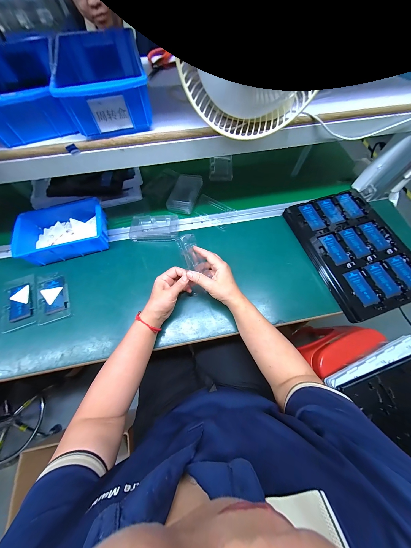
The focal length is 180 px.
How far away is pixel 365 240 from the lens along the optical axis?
0.479m

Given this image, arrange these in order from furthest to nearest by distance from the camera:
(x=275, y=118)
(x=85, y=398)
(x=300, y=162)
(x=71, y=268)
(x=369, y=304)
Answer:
(x=300, y=162) > (x=71, y=268) > (x=369, y=304) > (x=85, y=398) > (x=275, y=118)

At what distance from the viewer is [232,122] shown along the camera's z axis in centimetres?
32.2

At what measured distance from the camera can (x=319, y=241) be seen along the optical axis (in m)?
0.477

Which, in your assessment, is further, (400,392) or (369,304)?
(400,392)

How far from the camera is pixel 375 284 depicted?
0.426 metres

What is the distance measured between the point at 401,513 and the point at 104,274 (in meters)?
0.532

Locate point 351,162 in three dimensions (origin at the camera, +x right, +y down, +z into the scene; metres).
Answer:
(0.483, -0.368, 0.602)

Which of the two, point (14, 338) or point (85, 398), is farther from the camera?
point (14, 338)

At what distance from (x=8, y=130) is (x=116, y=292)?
1.062 feet

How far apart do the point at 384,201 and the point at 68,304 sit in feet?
3.053

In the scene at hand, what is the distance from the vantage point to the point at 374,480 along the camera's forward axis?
13.7 centimetres

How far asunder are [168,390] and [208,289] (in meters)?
0.333

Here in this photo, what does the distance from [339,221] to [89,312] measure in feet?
2.249

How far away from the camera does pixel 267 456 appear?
19.3 cm

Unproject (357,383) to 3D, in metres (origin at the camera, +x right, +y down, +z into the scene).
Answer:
(0.409, 0.295, 0.489)

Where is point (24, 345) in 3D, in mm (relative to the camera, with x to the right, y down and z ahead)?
(-407, 161, 409)

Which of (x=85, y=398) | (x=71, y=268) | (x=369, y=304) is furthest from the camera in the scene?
(x=71, y=268)

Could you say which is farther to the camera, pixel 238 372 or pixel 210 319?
pixel 238 372

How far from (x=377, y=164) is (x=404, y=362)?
548 millimetres

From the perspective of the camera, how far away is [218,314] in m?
0.427

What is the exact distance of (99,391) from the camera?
33.1 cm

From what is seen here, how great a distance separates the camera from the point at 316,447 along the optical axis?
179mm
